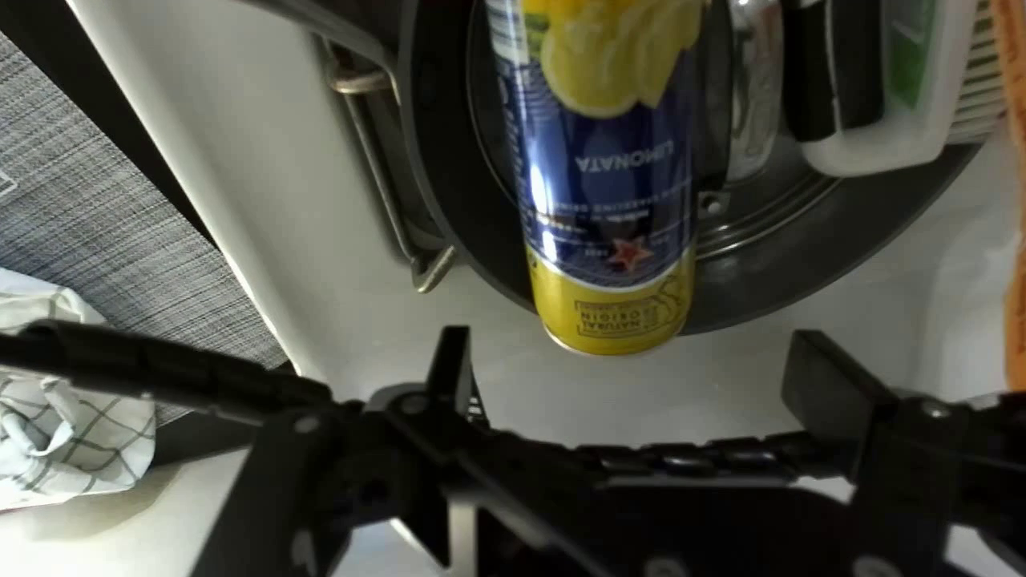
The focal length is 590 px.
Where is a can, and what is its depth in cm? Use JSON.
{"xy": [596, 65], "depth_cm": 13.6}
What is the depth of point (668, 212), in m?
0.167
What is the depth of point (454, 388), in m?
0.127
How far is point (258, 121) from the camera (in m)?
0.237
